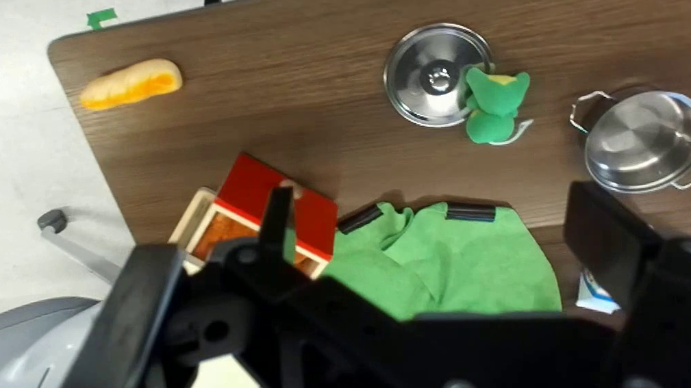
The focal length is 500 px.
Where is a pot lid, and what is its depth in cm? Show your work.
Pixel: (420, 75)
Opposite edges: (409, 120), (460, 24)
Apparent span = sqrt((460 - 409)**2 + (120 - 24)**2) = 109 px
True span ~ 10.0 cm
Depth = focal length * true span / apparent span = 500 * 10.0 / 109 = 45.9 cm
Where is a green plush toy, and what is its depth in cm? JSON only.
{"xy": [495, 102], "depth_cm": 43.8}
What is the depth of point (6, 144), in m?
1.404
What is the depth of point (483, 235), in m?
0.531
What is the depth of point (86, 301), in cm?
104.5
